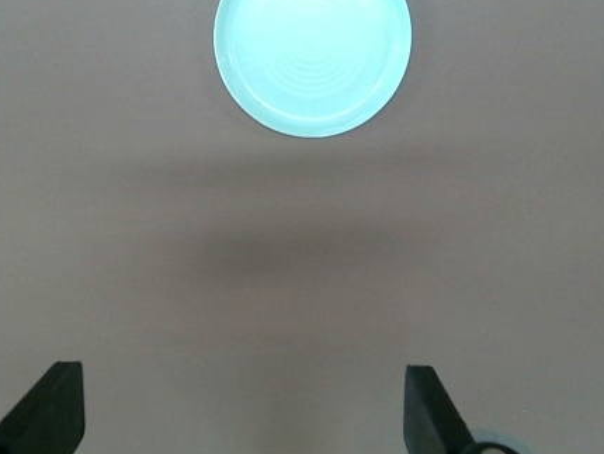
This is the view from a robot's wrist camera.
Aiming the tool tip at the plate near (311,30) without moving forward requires 39 mm right and 163 mm up.
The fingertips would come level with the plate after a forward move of 366 mm.
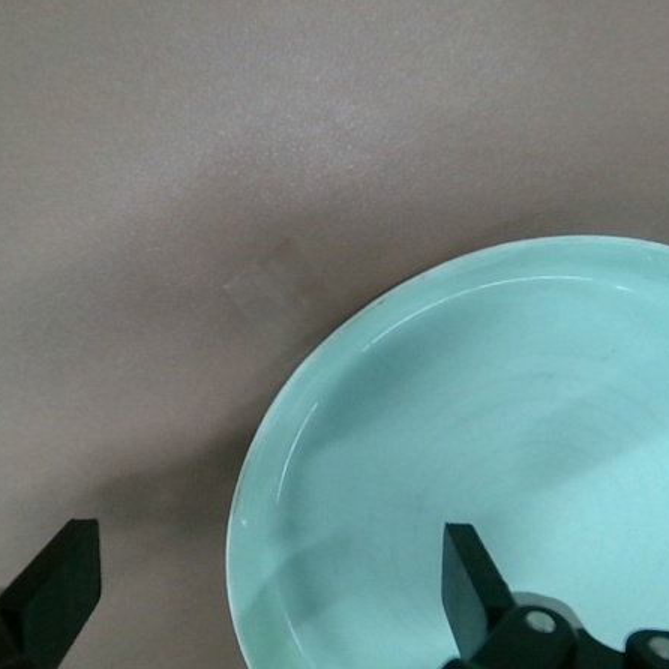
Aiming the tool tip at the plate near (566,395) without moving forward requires 83 mm right and 40 mm up.
